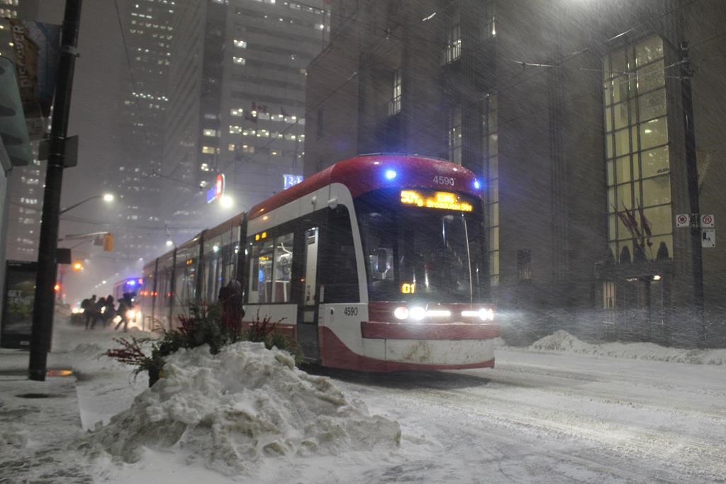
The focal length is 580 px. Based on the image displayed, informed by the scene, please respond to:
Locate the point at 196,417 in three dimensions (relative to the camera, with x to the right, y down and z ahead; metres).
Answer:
(-1.32, 1.38, 4.62)

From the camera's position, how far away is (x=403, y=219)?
366 inches

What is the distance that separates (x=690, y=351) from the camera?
50.3ft

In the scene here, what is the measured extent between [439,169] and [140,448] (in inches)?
272

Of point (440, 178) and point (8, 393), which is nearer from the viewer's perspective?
point (8, 393)

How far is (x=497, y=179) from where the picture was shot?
2614cm

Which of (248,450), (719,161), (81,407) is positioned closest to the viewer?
(248,450)

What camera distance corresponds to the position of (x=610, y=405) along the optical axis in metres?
7.54

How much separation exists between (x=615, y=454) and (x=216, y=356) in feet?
12.2

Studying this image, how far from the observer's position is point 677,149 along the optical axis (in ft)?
62.5

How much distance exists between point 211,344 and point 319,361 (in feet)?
12.9

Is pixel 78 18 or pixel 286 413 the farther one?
pixel 78 18

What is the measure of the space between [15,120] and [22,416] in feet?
24.5

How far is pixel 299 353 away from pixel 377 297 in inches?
87.4

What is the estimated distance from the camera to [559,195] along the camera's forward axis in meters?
22.7

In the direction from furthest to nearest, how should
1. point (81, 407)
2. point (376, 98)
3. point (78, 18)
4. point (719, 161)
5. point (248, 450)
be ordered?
point (376, 98) → point (719, 161) → point (78, 18) → point (81, 407) → point (248, 450)

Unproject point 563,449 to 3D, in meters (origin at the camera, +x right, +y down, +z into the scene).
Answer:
(1.77, 1.83, 5.16)

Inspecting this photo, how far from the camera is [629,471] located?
14.8 ft

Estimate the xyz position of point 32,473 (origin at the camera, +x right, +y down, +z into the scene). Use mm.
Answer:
(-2300, 1607, 4066)

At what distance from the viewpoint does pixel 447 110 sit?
30109 millimetres

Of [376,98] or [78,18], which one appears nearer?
[78,18]

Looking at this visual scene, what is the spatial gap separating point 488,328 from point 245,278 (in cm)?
669

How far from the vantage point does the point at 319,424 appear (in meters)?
4.91
